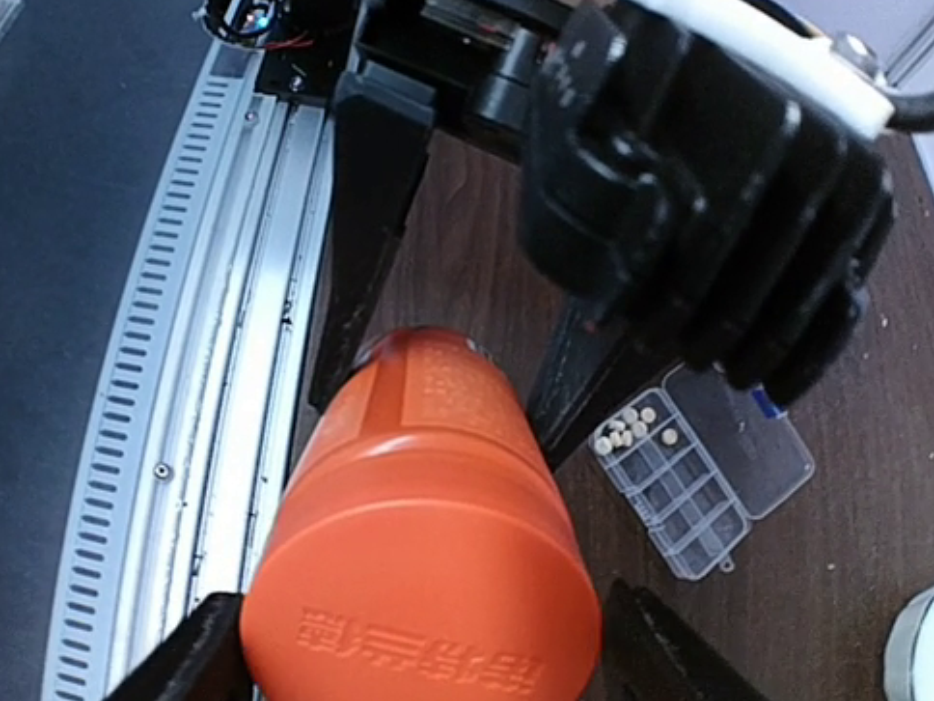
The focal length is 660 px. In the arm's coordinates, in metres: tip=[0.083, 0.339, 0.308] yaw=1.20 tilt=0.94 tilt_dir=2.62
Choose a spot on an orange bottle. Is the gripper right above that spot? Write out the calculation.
Orange bottle: at (419, 609)
Going straight down, the gripper lands at: (429, 625)
Error right in the image ≈ -0.004 m
Error up in the image ≈ 0.003 m
Image right, in the arm's axes = (cos(yaw), sin(yaw)) = (cos(1.20), sin(1.20)) = (0.362, 0.932)
Image up, in the arm's axes = (-sin(yaw), cos(yaw)) = (-0.932, 0.362)
Move = error right × image right + error up × image up = -0.004 × (0.362, 0.932) + 0.003 × (-0.932, 0.362) = (-0.004, -0.003) m
Goal = tip + move = (0.083, 0.339) + (-0.004, -0.003) = (0.079, 0.336) m
Length of the move = √((-0.004)² + (-0.003)²) = 0.005 m
Lined up (within 0.02 m)? 0.005 < 0.02, so yes
